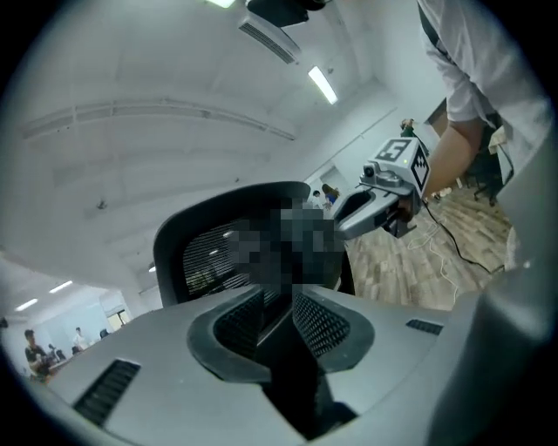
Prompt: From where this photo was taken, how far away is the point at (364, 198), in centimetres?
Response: 19.1 centimetres

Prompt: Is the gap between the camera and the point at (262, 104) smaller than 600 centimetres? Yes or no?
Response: yes

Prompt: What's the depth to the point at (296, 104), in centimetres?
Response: 327.8 centimetres

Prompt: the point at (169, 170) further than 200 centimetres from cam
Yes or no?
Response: yes

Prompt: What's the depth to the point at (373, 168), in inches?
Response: 6.7 inches

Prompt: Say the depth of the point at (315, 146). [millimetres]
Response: 4545 millimetres

